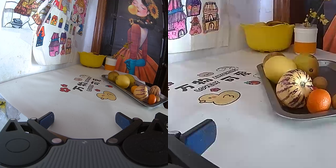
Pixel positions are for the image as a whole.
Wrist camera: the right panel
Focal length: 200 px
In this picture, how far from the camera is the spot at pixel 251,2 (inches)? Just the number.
30.8
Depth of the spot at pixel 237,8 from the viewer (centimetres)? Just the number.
71.2
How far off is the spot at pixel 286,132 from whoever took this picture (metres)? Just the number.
0.211
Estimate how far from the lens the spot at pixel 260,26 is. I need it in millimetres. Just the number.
638
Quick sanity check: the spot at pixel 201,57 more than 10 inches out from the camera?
yep
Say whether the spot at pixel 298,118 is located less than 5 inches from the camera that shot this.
nope
